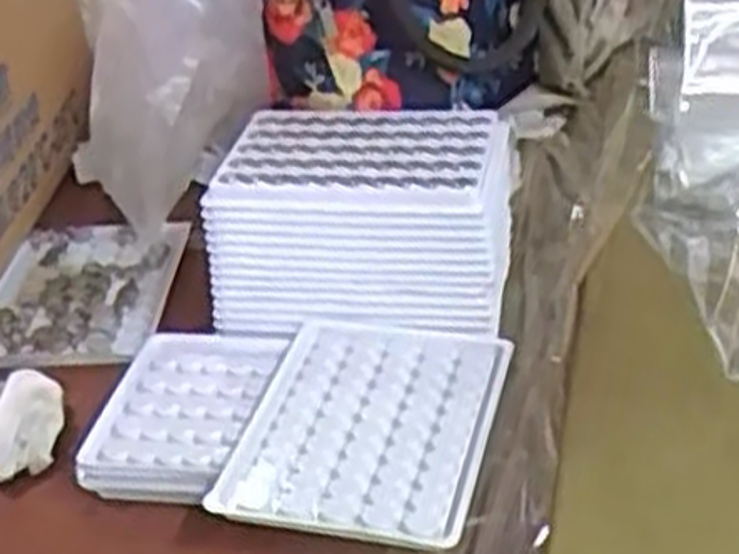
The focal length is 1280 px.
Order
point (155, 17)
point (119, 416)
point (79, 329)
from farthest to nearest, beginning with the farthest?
point (155, 17)
point (79, 329)
point (119, 416)

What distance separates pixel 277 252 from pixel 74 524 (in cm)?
14.4

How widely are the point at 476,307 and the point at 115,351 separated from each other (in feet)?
0.56

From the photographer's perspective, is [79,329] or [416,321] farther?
[79,329]

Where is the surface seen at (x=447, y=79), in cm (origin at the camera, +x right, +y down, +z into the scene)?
(4.3, -10.7, 69.2)

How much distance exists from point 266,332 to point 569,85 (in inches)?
10.84

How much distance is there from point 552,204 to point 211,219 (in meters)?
0.19

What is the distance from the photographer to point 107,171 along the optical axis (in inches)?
27.42

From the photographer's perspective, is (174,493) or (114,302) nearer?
(174,493)

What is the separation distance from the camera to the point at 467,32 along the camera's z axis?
0.70m

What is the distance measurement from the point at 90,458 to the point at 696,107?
0.35 meters

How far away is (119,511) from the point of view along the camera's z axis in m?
0.51

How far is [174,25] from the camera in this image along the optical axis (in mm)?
681

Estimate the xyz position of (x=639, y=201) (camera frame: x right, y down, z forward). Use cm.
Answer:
(12.4, -3.5, 58.9)

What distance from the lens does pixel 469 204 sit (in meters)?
0.53

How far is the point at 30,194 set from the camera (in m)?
0.70

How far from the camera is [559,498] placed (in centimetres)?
44.5

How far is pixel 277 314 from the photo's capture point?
57.6 centimetres

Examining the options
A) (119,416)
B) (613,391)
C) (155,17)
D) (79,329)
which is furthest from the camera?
(155,17)

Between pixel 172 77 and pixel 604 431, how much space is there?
1.070ft

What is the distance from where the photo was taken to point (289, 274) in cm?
57.0

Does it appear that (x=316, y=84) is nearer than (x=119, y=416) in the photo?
No

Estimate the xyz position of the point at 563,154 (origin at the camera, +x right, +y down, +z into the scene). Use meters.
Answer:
(0.108, -0.069, 0.714)
